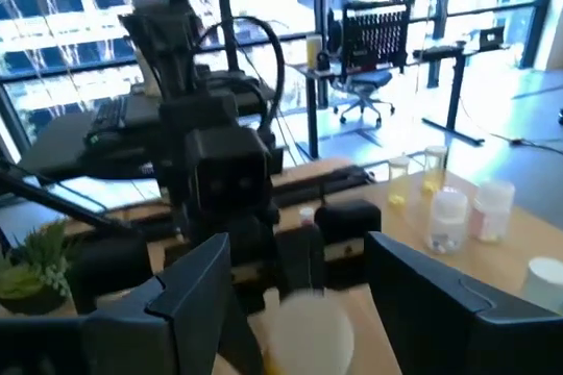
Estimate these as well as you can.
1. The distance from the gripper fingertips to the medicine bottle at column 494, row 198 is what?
It measures 31.2 centimetres.
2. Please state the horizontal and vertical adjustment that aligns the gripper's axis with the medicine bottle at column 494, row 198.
Go 21.4 centimetres to the right and 7.3 centimetres down.
